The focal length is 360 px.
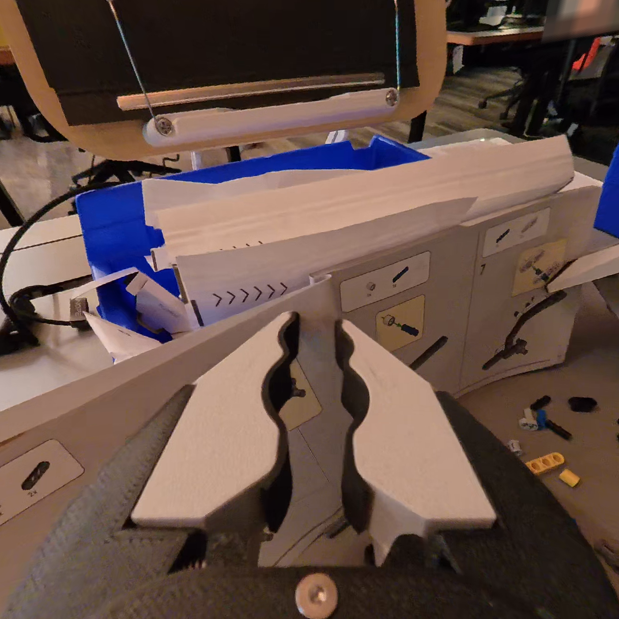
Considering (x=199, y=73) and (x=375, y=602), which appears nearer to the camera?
(x=375, y=602)

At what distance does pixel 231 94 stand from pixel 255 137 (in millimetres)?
31

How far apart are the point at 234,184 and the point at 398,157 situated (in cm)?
22.3

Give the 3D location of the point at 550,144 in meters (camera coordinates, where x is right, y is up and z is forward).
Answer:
(0.140, 0.092, 0.214)

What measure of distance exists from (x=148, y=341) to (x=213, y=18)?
0.765ft

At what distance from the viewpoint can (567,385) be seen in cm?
25.5

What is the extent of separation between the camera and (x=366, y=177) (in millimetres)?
184

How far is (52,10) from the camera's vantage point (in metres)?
0.256

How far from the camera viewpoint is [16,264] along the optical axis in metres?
0.410

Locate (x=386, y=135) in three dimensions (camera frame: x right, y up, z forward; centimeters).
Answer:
(64.6, 139.1, 312.9)

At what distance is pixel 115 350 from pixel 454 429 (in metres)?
0.172

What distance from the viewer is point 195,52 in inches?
11.17

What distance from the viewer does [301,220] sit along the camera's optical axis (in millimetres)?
165

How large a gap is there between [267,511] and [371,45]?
14.49 inches

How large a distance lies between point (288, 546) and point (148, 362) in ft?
0.398

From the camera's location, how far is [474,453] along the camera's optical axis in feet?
0.237

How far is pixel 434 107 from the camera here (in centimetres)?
375.2

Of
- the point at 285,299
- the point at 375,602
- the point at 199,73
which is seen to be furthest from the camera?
the point at 199,73

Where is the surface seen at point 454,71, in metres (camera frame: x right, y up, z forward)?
(1.744, 2.757, 4.572)

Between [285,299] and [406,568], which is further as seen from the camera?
[285,299]

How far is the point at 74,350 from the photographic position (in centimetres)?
30.3

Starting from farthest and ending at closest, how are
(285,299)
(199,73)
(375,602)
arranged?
1. (199,73)
2. (285,299)
3. (375,602)
